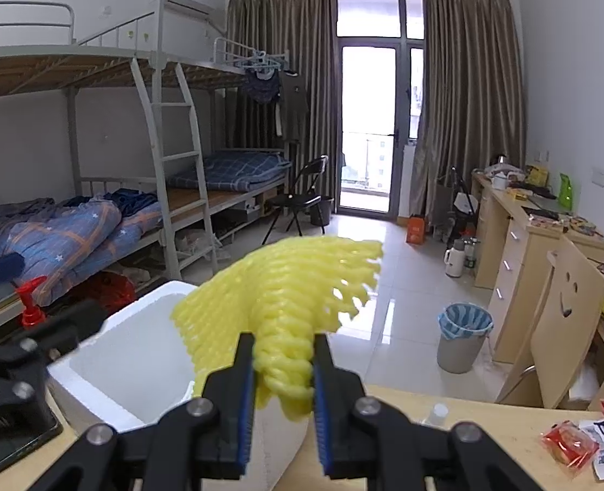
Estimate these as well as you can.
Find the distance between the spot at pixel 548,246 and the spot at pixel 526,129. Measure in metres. 2.111 metres
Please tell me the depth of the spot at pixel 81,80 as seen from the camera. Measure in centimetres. 166.3 centimetres
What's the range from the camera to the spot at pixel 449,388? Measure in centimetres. 130.2 centimetres
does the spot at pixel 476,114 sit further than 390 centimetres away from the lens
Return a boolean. false
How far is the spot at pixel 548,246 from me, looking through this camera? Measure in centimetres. 116.1 centimetres
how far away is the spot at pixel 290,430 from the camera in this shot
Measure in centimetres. 25.9 centimetres
